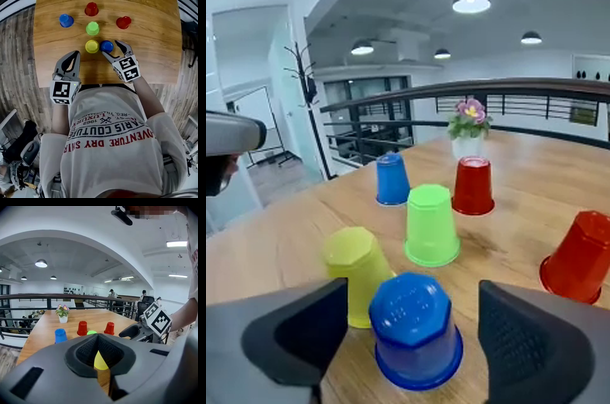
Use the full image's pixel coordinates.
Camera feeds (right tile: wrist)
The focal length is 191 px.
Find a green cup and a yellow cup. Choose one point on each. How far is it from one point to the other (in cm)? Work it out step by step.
Green cup: pixel (430, 226), depth ≈ 20.0 cm
Yellow cup: pixel (357, 270), depth ≈ 13.7 cm
Difference across the image ≈ 6.6 cm
Depth difference = 20.0 - 13.7 = 6.3 cm
Total distance = sqrt(difference across the image^2 + depth difference^2) = sqrt(6.6^2 + 6.3^2) = 9.1 cm
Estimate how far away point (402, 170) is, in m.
0.333
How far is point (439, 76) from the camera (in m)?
5.915
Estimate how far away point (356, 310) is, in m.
0.150
